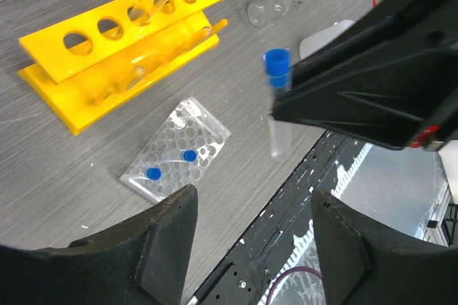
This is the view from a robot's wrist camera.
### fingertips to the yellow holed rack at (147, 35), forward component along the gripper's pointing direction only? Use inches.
7.3 inches

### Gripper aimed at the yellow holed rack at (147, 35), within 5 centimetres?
No

